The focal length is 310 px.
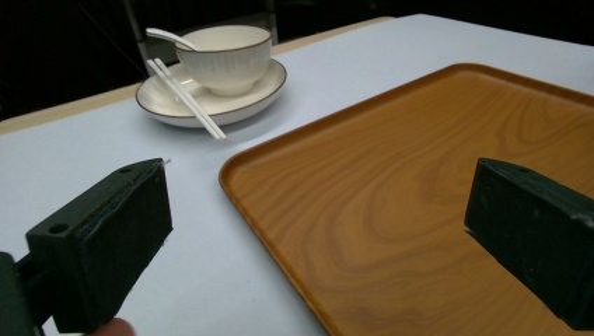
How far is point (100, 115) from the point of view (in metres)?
0.386

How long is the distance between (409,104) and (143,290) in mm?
316

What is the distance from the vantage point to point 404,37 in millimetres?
543

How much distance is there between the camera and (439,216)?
0.222m

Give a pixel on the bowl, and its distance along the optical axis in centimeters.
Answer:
(226,58), 32.8 centimeters

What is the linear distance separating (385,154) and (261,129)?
13.5cm

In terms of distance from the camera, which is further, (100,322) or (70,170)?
(70,170)

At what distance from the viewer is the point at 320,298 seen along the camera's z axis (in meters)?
0.182

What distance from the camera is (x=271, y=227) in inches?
8.92

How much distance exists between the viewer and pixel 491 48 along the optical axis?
1.582 ft

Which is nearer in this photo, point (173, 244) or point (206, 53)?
point (173, 244)

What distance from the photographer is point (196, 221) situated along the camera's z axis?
0.781 feet

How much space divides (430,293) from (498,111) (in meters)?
0.248

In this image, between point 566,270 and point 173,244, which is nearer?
point 566,270

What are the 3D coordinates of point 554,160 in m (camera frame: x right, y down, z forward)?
(0.225, -0.007, 0.265)

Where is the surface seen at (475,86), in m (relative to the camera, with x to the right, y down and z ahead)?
(0.224, -0.103, 0.380)

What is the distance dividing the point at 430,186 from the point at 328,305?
13.0 centimetres

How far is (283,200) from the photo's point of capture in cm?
24.7
